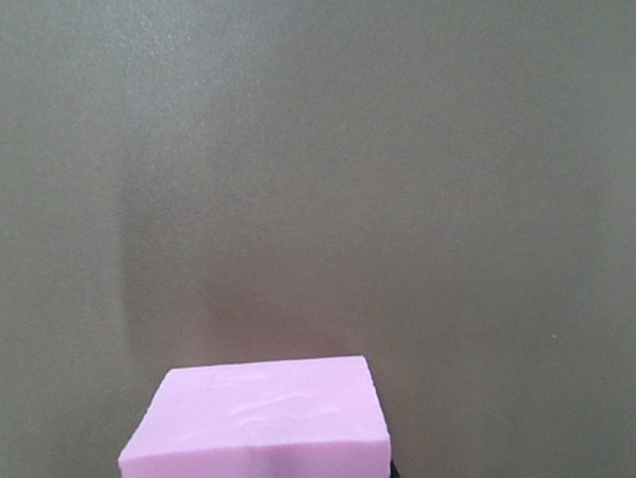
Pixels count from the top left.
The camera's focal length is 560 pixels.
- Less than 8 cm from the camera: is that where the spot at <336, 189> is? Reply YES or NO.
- NO.
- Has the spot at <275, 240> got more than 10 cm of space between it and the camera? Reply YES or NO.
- YES.
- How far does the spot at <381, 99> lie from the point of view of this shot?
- 17.1 cm.
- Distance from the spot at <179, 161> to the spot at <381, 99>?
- 6.3 cm.
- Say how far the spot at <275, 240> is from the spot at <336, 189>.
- 2.4 cm.
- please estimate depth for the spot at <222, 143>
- 17.0 cm.
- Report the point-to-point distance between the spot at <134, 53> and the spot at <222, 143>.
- 3.7 cm.
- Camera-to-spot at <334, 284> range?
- 17.6 cm.
